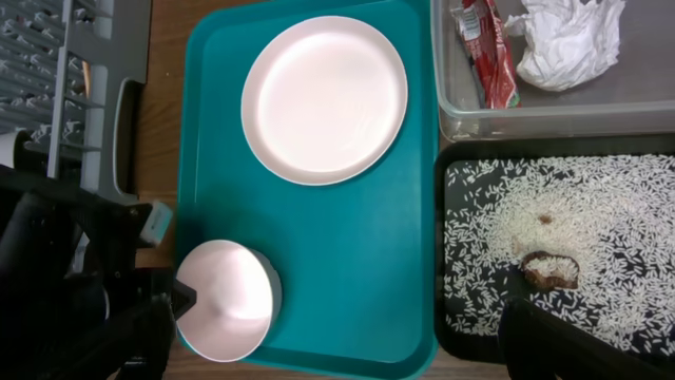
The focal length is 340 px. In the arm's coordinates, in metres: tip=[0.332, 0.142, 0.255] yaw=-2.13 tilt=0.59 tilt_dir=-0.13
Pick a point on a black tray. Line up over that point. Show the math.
Black tray: pixel (441, 276)
Where the gripper would land: (403, 249)
Gap right in the picture ≈ 0.036 m
Gap up in the picture ≈ -0.024 m
Picture right, in the arm's axes = (cos(yaw), sin(yaw)) = (cos(-2.13), sin(-2.13)) = (-0.531, -0.848)
Picture up, in the arm's axes = (-sin(yaw), cos(yaw)) = (0.848, -0.531)
Move = gap right · picture right + gap up · picture up = 0.036 · (-0.531, -0.848) + (-0.024) · (0.848, -0.531) = (-0.039, -0.018) m
New position = tip + move = (0.332, 0.142) + (-0.039, -0.018) = (0.293, 0.124) m
Length of the move = √((-0.039)² + (-0.018)²) = 0.043 m
Lined up before the move (within 0.02 m)? 0.043 ≥ 0.02, so no
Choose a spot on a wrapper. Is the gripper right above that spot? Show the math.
Wrapper: pixel (487, 58)
Where the gripper would land: (403, 249)
Gap right in the picture ≈ 0.083 m
Gap up in the picture ≈ 0.183 m
Picture right, in the arm's axes = (cos(yaw), sin(yaw)) = (cos(-2.13), sin(-2.13)) = (-0.531, -0.848)
Picture up, in the arm's axes = (-sin(yaw), cos(yaw)) = (0.848, -0.531)
Move = gap right · picture right + gap up · picture up = 0.083 · (-0.531, -0.848) + 0.183 · (0.848, -0.531) = (0.111, -0.168) m
New position = tip + move = (0.332, 0.142) + (0.111, -0.168) = (0.443, -0.026) m
Length of the move = √(0.111² + (-0.168)²) = 0.201 m
Lined up (within 0.02 m)? 0.201 ≥ 0.02, so no
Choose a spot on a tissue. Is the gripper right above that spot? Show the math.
Tissue: pixel (565, 39)
Where the gripper would land: (403, 249)
Gap right in the picture ≈ 0.136 m
Gap up in the picture ≈ 0.175 m
Picture right, in the arm's axes = (cos(yaw), sin(yaw)) = (cos(-2.13), sin(-2.13)) = (-0.531, -0.848)
Picture up, in the arm's axes = (-sin(yaw), cos(yaw)) = (0.848, -0.531)
Move = gap right · picture right + gap up · picture up = 0.136 · (-0.531, -0.848) + 0.175 · (0.848, -0.531) = (0.076, -0.208) m
New position = tip + move = (0.332, 0.142) + (0.076, -0.208) = (0.408, -0.066) m
Length of the move = √(0.076² + (-0.208)²) = 0.221 m
Lined up (within 0.02 m)? 0.221 ≥ 0.02, so no
